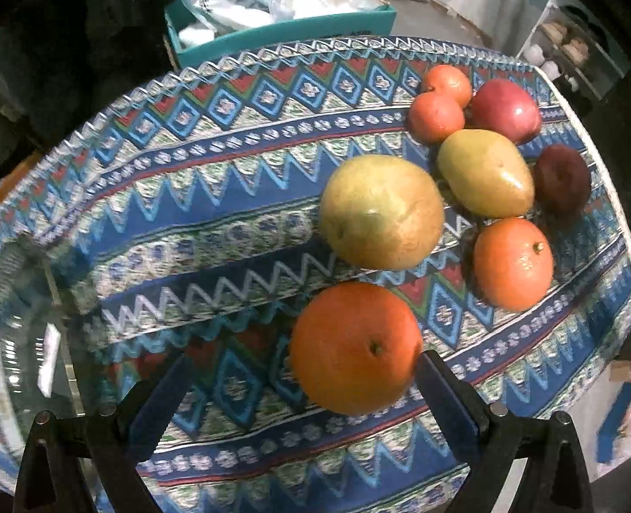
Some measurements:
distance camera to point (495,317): 0.164 m.
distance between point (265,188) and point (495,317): 0.192 m.
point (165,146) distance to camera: 0.173 m.
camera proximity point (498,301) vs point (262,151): Point (498,301).
